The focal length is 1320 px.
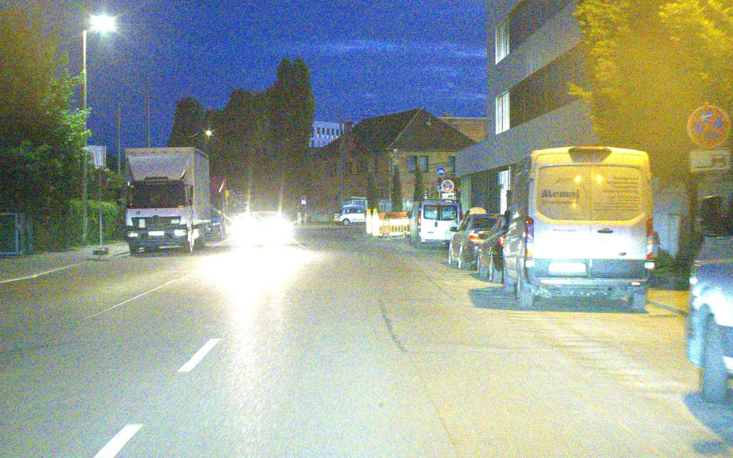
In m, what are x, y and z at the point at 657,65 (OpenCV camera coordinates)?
(6.09, -3.40, 27.71)

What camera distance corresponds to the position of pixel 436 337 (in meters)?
15.7

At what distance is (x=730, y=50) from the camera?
69.7ft

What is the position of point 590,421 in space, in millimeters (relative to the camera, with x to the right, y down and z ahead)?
(1621, 1380, 9595)

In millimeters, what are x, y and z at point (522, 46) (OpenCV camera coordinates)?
(7183, -8324, 60807)

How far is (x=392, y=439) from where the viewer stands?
8.67m

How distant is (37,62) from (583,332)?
121 ft

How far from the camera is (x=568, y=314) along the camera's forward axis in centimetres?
1971

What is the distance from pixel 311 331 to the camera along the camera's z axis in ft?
53.2

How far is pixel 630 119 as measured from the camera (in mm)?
28935

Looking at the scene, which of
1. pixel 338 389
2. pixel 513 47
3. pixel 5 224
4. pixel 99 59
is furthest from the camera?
pixel 513 47

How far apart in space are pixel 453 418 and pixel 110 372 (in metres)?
3.98

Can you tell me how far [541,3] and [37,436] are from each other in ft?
159

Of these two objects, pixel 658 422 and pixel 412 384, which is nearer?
pixel 658 422

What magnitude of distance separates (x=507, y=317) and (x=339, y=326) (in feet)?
9.45

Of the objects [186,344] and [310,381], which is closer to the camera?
[310,381]

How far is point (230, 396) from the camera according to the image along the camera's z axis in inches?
419

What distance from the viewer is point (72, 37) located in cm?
5211

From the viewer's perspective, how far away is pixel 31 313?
762 inches

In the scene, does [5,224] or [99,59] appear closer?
[5,224]

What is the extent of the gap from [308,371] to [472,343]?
11.0ft

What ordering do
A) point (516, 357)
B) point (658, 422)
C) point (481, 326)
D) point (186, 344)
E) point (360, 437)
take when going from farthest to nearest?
point (481, 326) > point (186, 344) > point (516, 357) > point (658, 422) > point (360, 437)

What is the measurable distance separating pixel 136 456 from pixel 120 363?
16.2 ft
